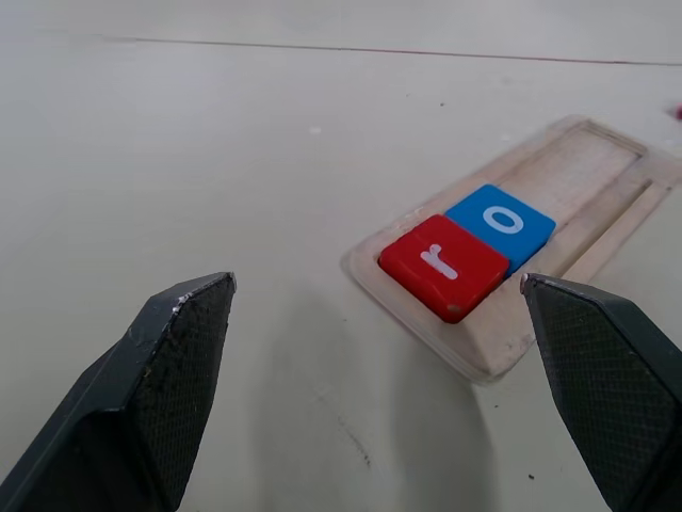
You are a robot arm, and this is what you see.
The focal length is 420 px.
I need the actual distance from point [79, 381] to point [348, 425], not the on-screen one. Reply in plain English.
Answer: It's about 6.9 cm.
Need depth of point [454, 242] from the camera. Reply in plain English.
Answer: Roughly 14.4 cm.
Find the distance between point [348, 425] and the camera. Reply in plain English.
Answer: Close to 11.0 cm.
